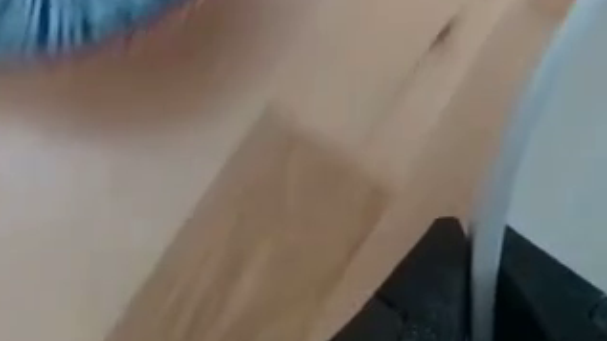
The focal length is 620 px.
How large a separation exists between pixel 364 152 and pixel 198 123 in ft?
0.168

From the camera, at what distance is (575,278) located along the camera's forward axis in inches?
2.99

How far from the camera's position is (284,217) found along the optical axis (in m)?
0.193

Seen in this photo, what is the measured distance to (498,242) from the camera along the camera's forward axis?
0.287ft

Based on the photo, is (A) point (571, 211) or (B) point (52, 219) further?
(B) point (52, 219)

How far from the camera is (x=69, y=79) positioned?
18.8 centimetres

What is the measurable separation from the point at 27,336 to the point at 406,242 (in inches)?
4.28

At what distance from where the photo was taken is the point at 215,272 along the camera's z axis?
189 mm

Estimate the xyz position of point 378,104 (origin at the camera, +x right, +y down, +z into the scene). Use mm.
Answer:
(24, -21, 198)

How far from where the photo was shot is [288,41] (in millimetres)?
196

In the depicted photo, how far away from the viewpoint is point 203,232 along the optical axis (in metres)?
0.190

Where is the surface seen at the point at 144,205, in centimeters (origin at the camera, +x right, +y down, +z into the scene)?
(-4.4, 1.0, 18.8)

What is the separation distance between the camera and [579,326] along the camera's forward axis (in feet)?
0.210

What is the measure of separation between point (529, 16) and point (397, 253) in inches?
3.75

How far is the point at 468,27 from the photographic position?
204 millimetres

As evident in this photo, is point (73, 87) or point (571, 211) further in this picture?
point (73, 87)

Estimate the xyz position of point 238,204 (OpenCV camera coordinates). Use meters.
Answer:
(-0.018, 0.010, 0.191)

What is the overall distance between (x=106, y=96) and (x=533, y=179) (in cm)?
13.1

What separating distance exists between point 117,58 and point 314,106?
5.8cm

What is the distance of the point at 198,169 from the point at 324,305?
0.056m

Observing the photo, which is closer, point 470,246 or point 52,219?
point 470,246
